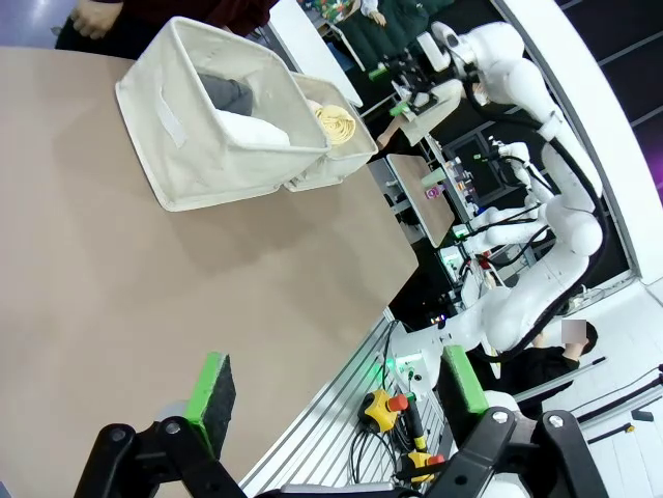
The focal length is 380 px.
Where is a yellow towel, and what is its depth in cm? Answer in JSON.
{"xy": [339, 125], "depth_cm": 65.5}
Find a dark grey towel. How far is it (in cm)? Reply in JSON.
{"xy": [231, 95], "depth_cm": 54.7}
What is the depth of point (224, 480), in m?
0.07
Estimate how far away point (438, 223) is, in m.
2.31
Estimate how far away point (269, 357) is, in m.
0.48
